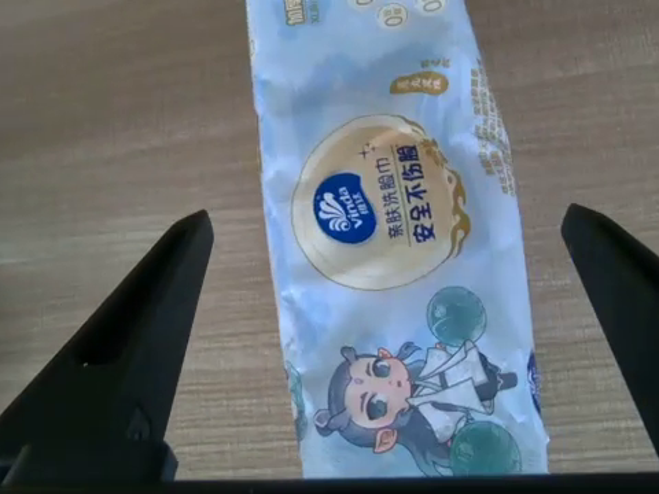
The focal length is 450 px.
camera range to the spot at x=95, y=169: 30.0 cm
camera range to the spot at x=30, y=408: 6.9 cm
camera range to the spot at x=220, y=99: 29.3 cm
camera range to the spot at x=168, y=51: 30.6 cm
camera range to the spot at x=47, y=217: 30.0 cm
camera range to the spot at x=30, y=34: 33.0 cm
